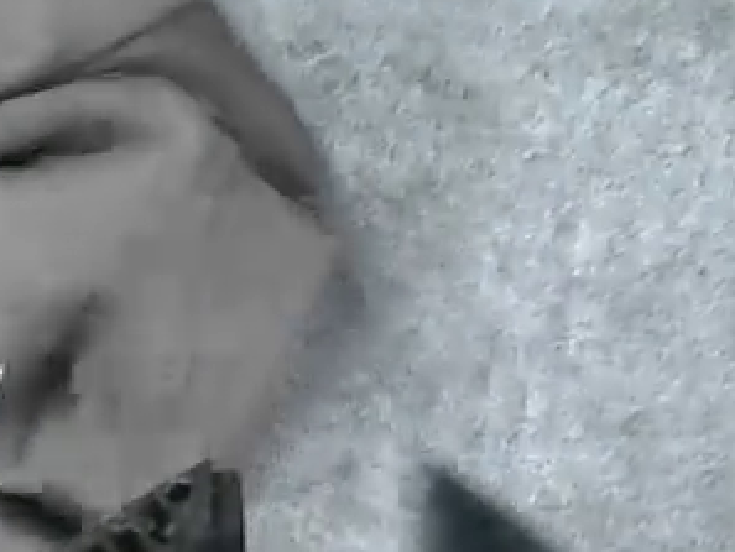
Along the viewing direction, how far away is the spot at pixel column 570, row 35? 21.4 cm
Along the viewing direction, how far away is the spot at pixel column 624, row 58? 21.5 cm
Along the viewing direction, how far away is the spot at pixel column 449, row 77? 21.5 cm
Along the viewing direction, how far away is the spot at pixel column 726, row 399? 23.5 cm
Along the viewing direction, how far away is the spot at pixel column 723, row 221? 22.4 cm
Along the viewing direction, how far away is the spot at pixel column 525, row 449? 23.7 cm
From the camera, how far is the spot at pixel column 174, row 48? 21.2 cm
